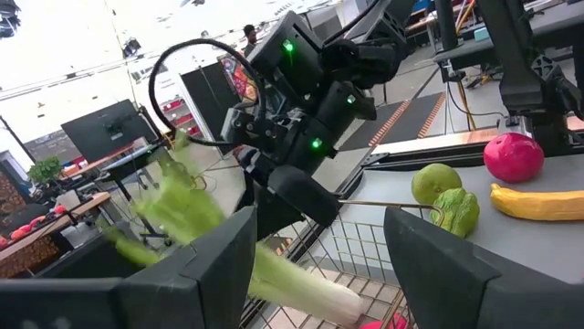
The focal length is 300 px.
To aim directly at the basket @ <345, 257>, the end effector must shift, in its own camera frame, down.
Along where the gripper points, the separation between its tips and the basket @ <345, 257> is 33.0 cm.
From the end effector fingertips to the yellow fruit @ <536, 206> it is 42.7 cm.
To grasp the basket @ <345, 257>, the jaws have to slide right.
